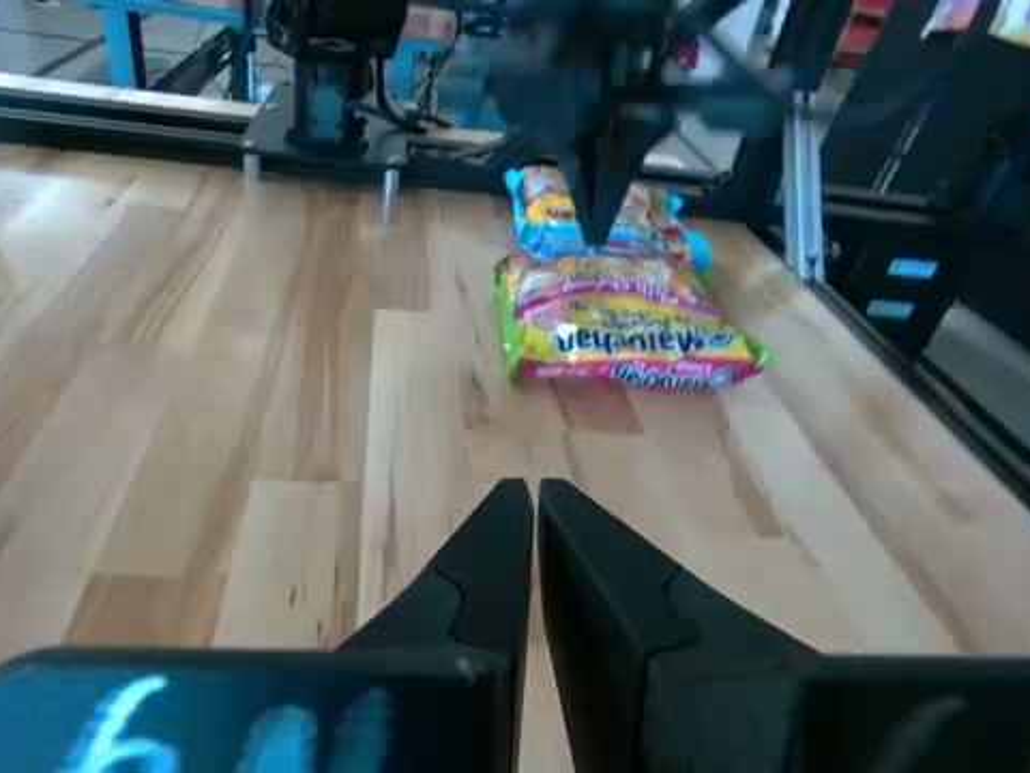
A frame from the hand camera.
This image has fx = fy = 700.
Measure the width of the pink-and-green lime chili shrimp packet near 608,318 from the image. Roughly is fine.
0.12 m
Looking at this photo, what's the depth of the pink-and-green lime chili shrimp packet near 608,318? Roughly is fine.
0.37 m
